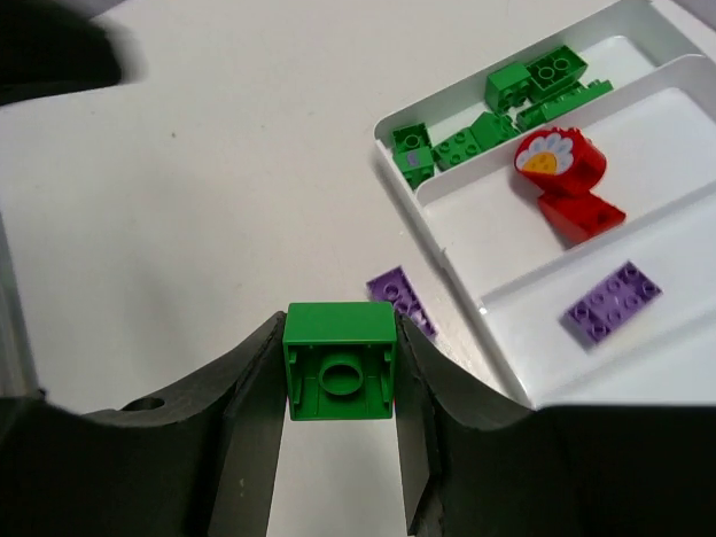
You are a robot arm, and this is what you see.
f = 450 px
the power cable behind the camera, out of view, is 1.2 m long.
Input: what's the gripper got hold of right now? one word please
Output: brick
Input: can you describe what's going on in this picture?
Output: a black gripper is holding a green toy brick above a pale surface. to the right there's a white tray split into sections, with green, red and purple bricks sorted into them. one purple brick is still lying outside the tray.
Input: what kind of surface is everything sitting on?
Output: a plain, pale tabletop
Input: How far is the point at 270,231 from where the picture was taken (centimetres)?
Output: 41.9
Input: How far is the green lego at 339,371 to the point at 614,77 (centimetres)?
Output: 41.7
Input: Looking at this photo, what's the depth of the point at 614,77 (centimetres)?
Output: 40.7
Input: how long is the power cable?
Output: 1.2 m
